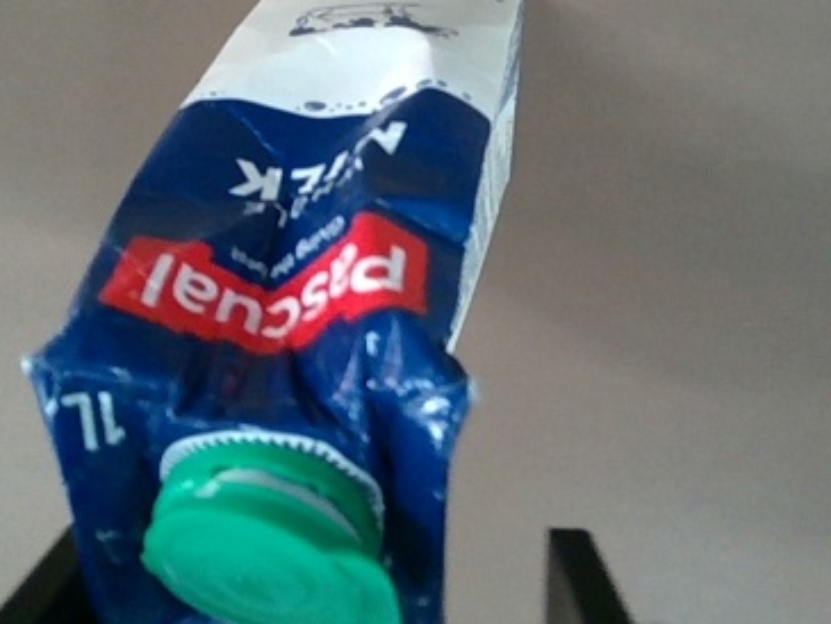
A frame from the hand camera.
Up or down, going by the wrist camera, to point the end effector at the green cap?

up

What's the z-distance of the green cap from the camera? Give it in cm. Digits only.

10.6

